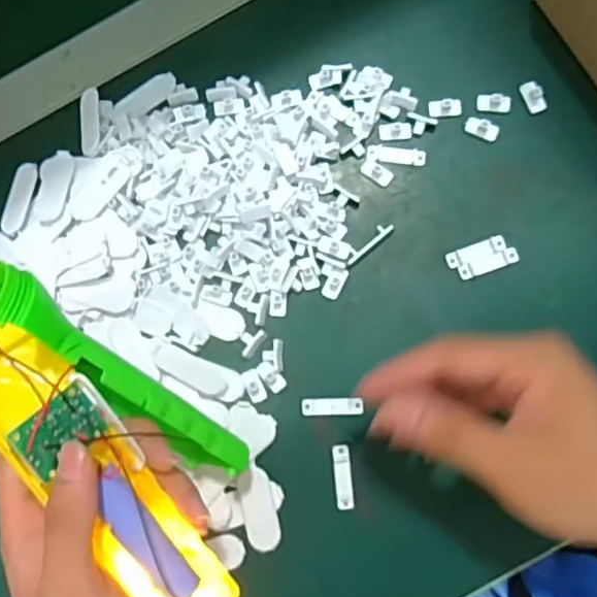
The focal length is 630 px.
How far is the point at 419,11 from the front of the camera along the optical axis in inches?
16.69

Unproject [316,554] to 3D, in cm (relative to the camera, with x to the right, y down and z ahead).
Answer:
(1.0, 15.3, 38.1)

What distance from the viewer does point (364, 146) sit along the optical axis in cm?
41.0

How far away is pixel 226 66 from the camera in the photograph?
420 mm

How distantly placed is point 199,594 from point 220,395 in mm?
132

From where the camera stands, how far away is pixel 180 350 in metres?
0.397

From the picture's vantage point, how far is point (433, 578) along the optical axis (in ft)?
1.236

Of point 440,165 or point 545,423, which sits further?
point 440,165

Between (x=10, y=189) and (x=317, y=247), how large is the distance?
0.688 feet

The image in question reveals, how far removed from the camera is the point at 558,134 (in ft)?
1.338

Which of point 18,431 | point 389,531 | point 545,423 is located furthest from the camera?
point 389,531

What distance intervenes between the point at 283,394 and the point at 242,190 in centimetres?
13.1

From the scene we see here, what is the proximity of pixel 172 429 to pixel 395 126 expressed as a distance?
240 mm

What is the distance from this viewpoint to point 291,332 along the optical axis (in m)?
0.398

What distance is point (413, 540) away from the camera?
38.0cm

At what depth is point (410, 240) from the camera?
40.5 cm

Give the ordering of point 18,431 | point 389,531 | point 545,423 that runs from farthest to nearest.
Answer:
point 389,531, point 545,423, point 18,431

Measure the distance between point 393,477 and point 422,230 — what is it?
0.154 metres

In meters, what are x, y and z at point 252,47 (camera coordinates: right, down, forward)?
(-0.031, -0.169, 0.422)

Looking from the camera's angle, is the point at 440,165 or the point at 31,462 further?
the point at 440,165

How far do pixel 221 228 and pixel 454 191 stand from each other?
0.150 meters

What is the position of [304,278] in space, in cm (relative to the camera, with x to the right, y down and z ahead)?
(0.4, -1.2, 40.0)
